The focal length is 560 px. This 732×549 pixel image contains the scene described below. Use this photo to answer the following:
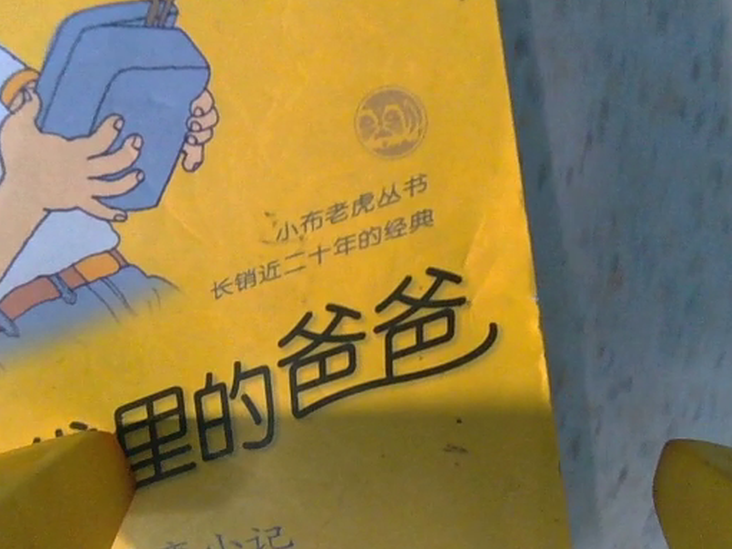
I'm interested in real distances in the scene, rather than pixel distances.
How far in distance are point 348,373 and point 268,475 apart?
0.072 feet

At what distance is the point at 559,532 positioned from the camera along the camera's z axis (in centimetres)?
9.4

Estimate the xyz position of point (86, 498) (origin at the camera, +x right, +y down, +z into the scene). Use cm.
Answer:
(-4.3, 3.4, 8.6)

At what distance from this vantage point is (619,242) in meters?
0.10

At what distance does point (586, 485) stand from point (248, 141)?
0.10 metres

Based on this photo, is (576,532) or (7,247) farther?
(576,532)

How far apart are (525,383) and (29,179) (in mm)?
79

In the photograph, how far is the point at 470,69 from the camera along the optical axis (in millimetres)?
78

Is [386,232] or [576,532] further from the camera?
[576,532]

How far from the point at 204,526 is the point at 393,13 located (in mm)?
85

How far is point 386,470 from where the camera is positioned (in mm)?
90

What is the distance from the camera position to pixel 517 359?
8.6cm

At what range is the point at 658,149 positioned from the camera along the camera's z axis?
9.8 cm

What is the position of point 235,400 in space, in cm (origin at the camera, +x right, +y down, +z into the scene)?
(-2.0, 1.9, 8.7)

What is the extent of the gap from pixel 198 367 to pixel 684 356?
3.59 inches

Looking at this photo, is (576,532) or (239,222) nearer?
(239,222)

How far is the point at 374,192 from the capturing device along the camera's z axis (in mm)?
80

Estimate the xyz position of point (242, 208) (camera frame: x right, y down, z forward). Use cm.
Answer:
(-1.8, -1.0, 8.0)

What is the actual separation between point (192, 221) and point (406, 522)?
59 millimetres

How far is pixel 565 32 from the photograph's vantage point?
0.09m

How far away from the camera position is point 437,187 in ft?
0.26
